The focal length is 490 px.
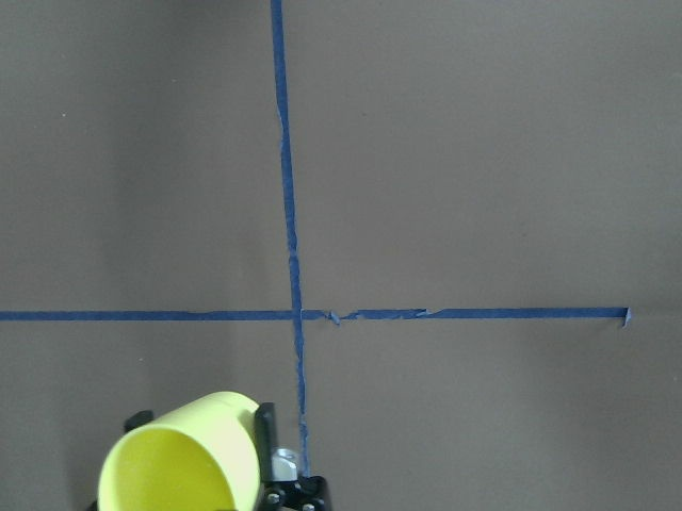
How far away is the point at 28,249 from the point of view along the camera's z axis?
49.8 centimetres

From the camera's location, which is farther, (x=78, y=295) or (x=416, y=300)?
(x=78, y=295)

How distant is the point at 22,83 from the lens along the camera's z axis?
47.1 cm

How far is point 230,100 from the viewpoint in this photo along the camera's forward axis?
453 millimetres

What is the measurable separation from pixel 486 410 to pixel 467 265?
144 millimetres

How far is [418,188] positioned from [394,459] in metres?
0.270

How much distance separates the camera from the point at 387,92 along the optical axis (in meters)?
0.438

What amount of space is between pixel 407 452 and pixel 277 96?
0.366m

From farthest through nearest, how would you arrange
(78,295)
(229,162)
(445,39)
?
(78,295) > (229,162) > (445,39)

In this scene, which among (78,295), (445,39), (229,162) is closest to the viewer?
(445,39)

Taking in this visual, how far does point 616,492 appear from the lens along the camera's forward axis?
47.5 cm

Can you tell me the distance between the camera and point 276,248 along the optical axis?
1.546 ft

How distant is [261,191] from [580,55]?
0.991 ft

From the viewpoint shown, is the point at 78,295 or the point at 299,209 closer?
the point at 299,209

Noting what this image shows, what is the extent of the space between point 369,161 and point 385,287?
119 millimetres

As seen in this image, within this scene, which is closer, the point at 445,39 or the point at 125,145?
the point at 445,39

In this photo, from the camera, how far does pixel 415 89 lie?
0.435 m

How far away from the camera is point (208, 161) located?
0.465 meters

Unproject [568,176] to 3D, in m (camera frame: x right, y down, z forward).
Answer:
(0.199, -0.068, 0.434)

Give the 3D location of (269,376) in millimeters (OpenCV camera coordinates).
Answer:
(-73, 123, 493)

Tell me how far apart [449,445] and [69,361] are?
1.306 feet

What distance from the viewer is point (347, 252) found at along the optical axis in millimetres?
465

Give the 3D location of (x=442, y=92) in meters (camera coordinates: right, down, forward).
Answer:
(0.088, -0.142, 0.433)
